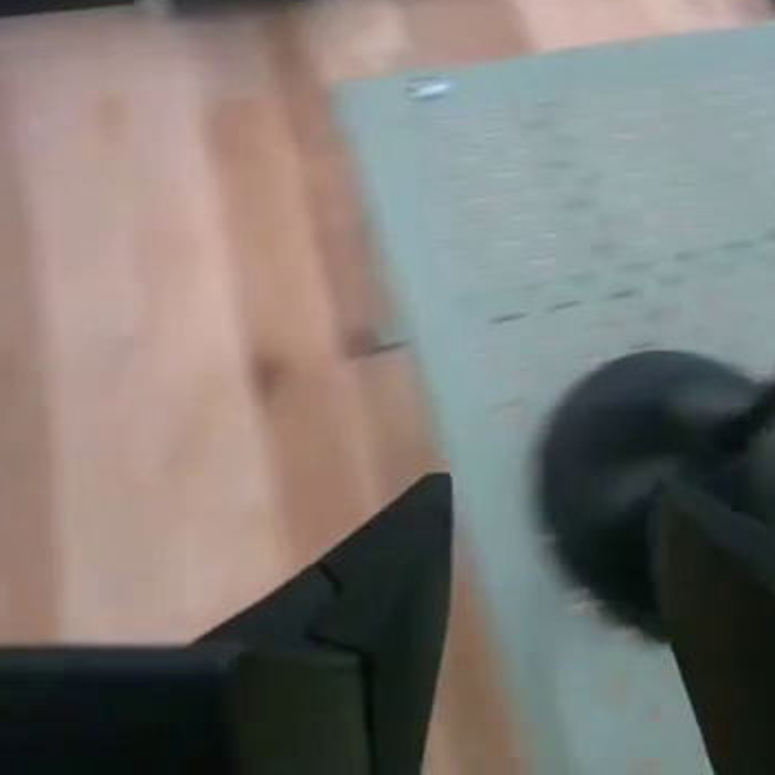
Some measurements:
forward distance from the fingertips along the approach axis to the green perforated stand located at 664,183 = 121mm.
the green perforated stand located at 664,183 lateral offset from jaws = 41mm to the right.
